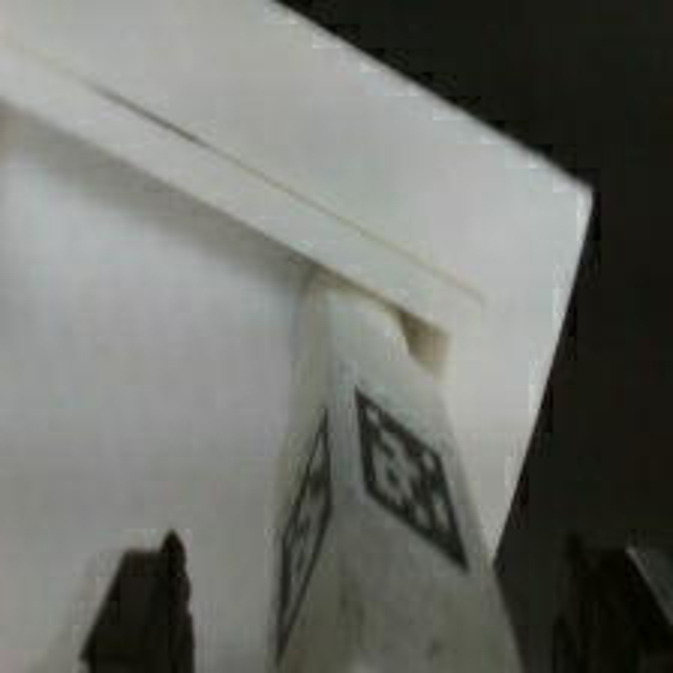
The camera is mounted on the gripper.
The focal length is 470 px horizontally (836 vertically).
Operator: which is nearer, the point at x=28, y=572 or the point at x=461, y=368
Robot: point at x=461, y=368
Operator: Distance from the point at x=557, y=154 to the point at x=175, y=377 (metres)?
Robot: 0.119
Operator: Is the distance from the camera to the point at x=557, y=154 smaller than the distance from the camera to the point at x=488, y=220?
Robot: no
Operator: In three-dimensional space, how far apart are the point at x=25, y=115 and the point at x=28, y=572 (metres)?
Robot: 0.083
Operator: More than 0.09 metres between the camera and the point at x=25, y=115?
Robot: yes
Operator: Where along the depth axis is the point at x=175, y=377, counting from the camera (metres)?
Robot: 0.144
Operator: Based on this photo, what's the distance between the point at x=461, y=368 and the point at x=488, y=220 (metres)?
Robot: 0.022
